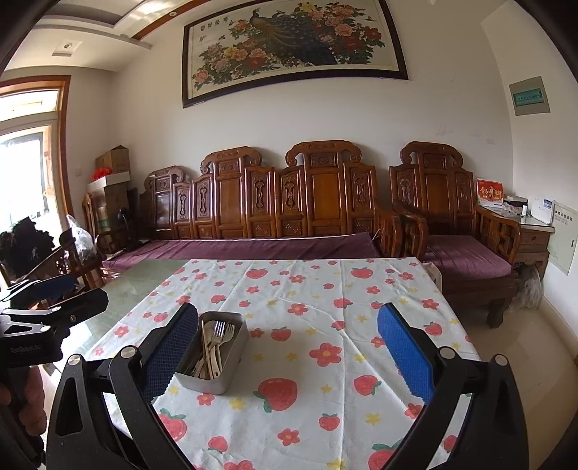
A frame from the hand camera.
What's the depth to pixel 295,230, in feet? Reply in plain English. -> Depth: 5.0 ft.
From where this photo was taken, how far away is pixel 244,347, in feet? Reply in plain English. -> Roughly 1.5 ft from the viewpoint.
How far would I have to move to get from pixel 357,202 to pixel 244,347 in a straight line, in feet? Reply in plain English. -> Around 4.0 ft.
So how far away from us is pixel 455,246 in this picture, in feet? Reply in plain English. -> Somewhere near 3.4 ft.
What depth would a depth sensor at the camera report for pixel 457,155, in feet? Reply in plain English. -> About 3.8 ft from the camera.
